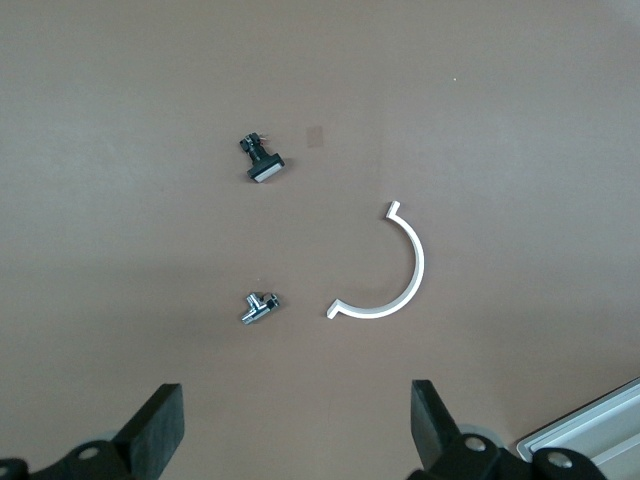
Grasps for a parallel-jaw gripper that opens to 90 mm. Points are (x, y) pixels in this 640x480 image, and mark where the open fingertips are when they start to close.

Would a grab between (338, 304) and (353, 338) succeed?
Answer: No

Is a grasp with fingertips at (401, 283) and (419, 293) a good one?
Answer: Yes

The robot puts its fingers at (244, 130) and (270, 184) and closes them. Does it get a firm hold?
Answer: Yes

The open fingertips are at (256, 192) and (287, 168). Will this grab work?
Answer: No

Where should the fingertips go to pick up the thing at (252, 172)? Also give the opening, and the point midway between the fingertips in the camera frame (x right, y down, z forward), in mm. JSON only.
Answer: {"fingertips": [[241, 169], [273, 147]], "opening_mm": 56, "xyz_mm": [-94, -123, 554]}

